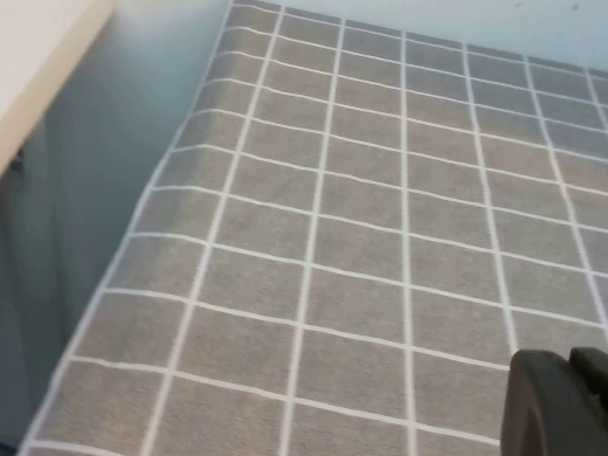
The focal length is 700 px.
Of point (81, 287) and point (539, 269), the more distant from the viewpoint is point (81, 287).
The distance from the camera to point (346, 208) is 0.39 m.
Out of point (388, 448) and point (554, 228), the one further from the camera is point (554, 228).
The camera is separated from point (478, 168) by 0.45 m.
In this image, the depth of point (370, 144) is roughly 0.45 m.
From point (539, 269) to point (346, 208) it is 0.11 m.
